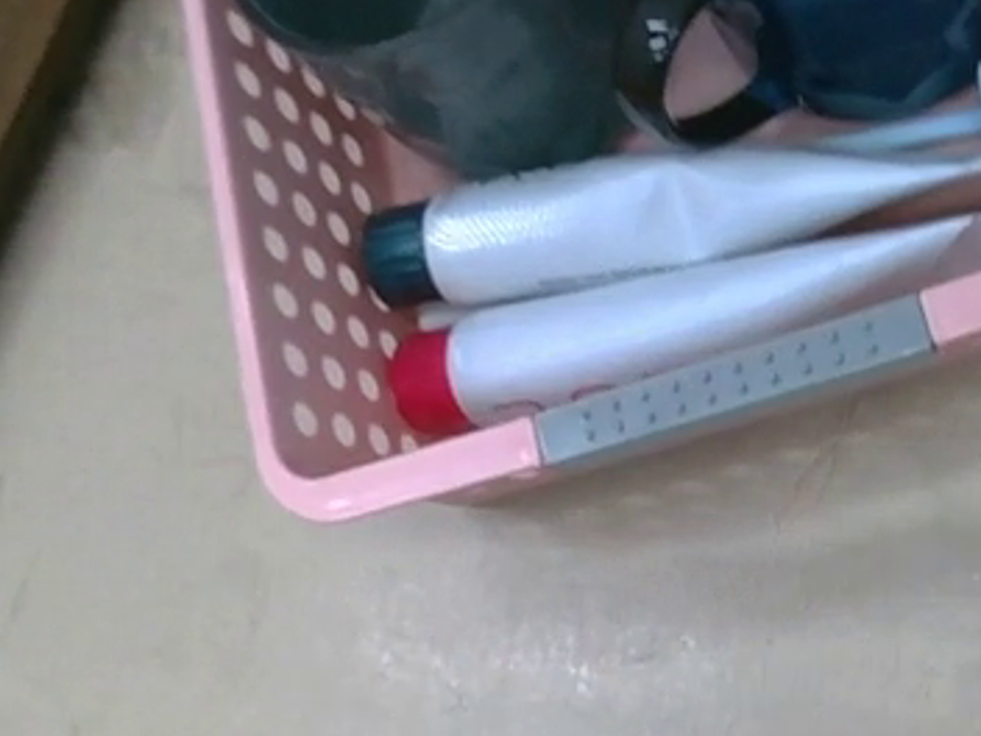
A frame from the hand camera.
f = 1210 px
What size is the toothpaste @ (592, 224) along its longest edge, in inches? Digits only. 5.5
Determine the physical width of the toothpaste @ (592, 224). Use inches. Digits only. 1.0
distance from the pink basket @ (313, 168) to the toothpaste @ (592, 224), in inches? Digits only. 3.1
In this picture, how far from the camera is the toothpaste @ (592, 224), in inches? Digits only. 11.7
